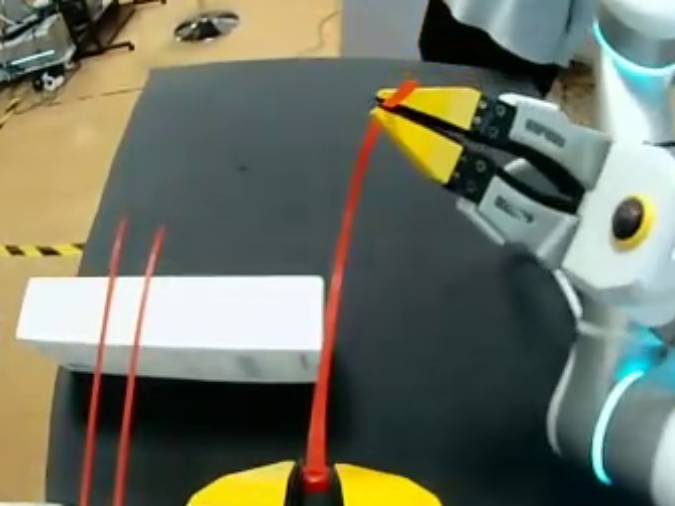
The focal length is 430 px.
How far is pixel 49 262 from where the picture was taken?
134.0 cm

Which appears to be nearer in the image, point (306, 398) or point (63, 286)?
point (63, 286)

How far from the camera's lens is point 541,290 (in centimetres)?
46.6

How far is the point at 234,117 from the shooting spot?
59.3 centimetres

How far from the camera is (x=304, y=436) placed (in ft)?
1.226

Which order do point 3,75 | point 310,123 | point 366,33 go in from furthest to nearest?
point 3,75 → point 366,33 → point 310,123

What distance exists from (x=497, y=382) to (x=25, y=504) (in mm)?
476

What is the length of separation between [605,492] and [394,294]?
1.100 ft

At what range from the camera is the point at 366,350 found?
422 millimetres

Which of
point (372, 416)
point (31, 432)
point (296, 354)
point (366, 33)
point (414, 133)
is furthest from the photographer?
point (366, 33)

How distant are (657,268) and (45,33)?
2635 mm

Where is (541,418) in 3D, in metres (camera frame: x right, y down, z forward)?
(0.217, 0.171, 0.388)

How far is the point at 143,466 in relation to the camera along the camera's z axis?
347 millimetres

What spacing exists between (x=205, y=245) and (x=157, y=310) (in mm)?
169

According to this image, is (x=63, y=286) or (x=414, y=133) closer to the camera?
(x=414, y=133)

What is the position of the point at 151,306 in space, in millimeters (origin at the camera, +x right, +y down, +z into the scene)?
(-150, 42, 319)

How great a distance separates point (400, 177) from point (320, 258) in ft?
0.521

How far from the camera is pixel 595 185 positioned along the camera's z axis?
0.197 m

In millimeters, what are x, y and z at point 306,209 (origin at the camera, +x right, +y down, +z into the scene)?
(-37, -52, 508)

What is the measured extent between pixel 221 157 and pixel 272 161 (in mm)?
70

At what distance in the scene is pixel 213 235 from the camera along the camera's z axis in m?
0.485

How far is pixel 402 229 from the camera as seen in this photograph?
19.64 inches

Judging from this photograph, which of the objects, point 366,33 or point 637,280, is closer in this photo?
point 637,280
